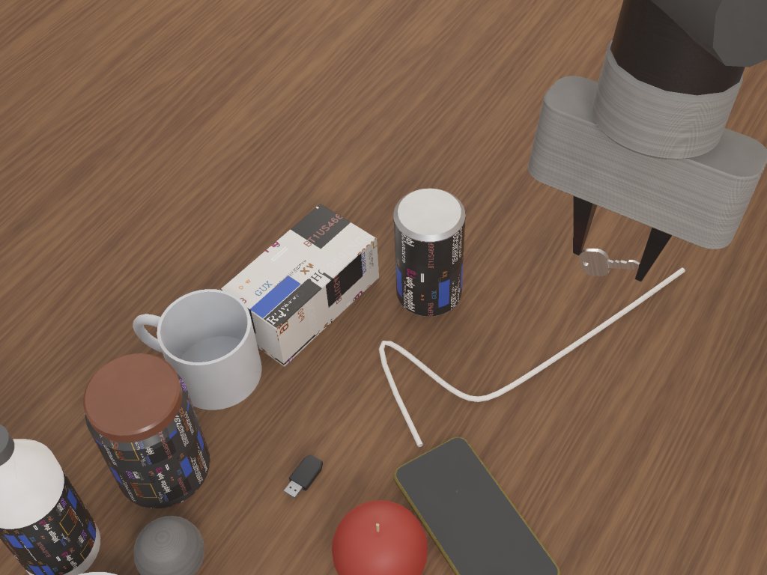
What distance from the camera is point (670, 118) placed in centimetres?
50.7

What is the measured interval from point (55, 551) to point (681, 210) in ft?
1.793

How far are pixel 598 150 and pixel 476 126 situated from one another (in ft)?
1.987

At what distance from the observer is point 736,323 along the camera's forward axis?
3.165ft

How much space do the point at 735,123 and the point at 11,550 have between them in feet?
2.890

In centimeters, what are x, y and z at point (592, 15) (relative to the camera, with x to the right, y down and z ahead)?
(26.9, -35.0, 127.0)

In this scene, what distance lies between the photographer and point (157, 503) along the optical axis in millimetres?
849

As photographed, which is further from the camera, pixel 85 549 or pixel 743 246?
pixel 743 246

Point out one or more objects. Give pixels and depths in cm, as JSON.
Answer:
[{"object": "mug", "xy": [207, 339], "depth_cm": 96.9}]

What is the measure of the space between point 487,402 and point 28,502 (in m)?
0.410

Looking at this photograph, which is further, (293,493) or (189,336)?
(189,336)

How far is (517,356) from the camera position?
0.950 metres

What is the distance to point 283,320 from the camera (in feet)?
2.978

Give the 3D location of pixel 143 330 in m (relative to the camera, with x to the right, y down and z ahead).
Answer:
(-0.227, 0.041, 0.932)

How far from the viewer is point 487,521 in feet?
2.746

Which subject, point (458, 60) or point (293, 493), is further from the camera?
point (458, 60)

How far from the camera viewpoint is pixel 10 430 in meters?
0.918

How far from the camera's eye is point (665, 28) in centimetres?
48.0
